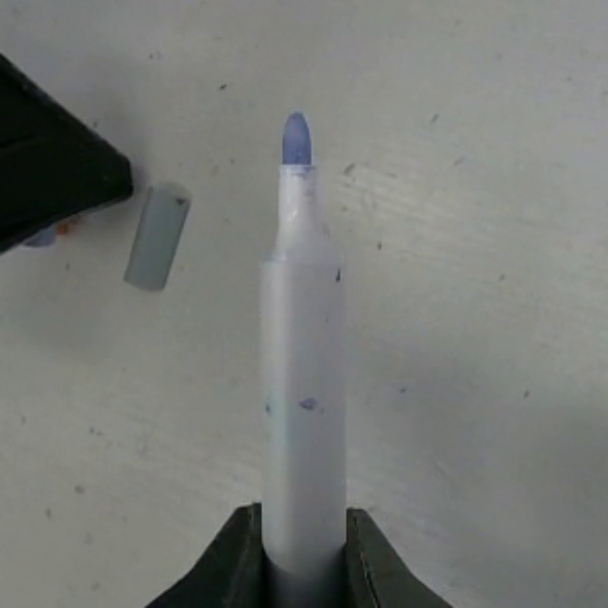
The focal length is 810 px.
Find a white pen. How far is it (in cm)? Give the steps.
Position in the image: (301, 271)
Endpoints: (264, 488), (345, 488)
Size in the image = 345 - 264 = 81 px
Actual size ≈ 1.1 cm
Depth = focal length · actual size / size in the image = 810 · 1.1 / 81 = 11.0 cm
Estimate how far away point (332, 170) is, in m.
0.232
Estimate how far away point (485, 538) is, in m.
0.215
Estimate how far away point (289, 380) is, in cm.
11.1
